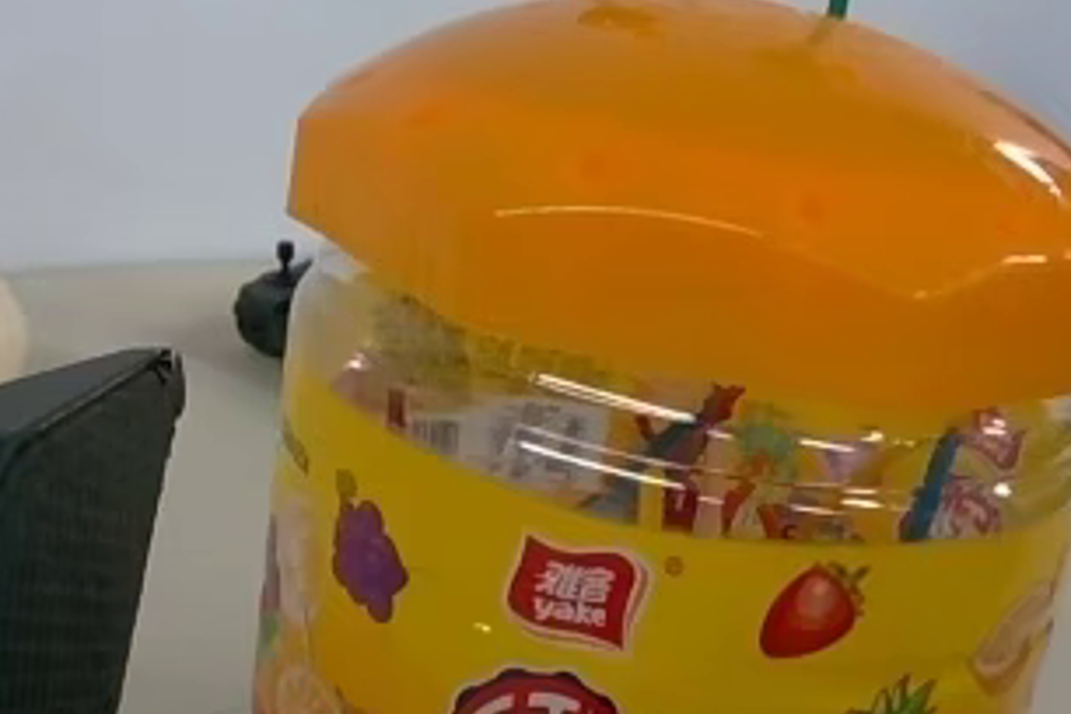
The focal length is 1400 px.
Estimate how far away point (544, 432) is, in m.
0.169
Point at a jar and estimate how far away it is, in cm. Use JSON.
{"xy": [708, 341], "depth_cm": 16.1}
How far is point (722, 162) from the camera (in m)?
0.162
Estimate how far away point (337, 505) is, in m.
0.188
